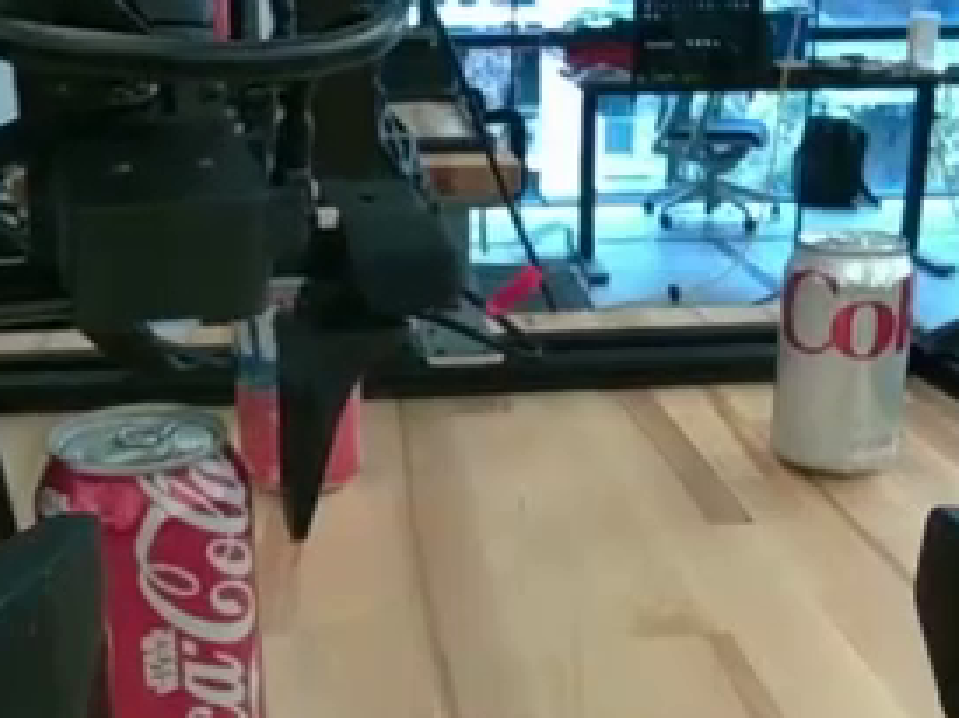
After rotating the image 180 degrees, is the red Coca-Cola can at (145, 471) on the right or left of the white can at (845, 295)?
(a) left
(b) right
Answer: b
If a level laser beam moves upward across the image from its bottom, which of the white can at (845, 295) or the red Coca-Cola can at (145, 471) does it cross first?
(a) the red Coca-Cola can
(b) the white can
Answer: a
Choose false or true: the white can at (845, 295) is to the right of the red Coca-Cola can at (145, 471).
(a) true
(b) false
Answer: a
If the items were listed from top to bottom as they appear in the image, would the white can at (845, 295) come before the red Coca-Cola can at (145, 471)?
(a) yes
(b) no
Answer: a
